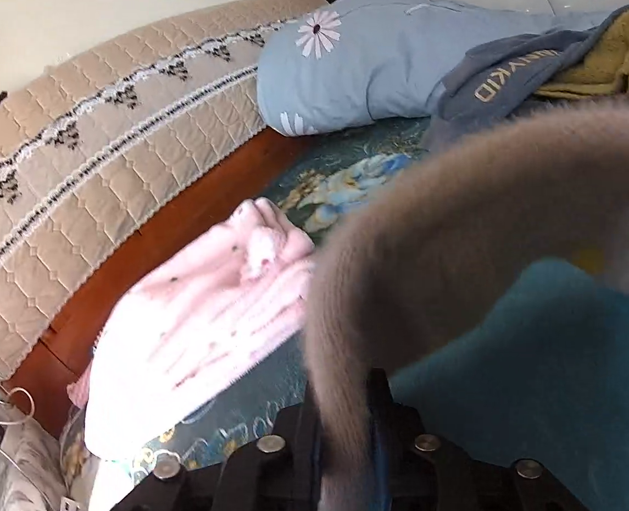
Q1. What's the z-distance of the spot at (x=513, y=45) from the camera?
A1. Roughly 11.0 in.

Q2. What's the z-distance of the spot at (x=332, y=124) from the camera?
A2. Roughly 29.0 in.

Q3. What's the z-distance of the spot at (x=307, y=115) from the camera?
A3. Roughly 29.2 in.

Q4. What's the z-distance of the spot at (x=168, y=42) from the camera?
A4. Roughly 27.2 in.

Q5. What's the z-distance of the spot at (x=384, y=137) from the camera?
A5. Roughly 24.4 in.

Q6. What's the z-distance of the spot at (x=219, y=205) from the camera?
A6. Roughly 28.7 in.

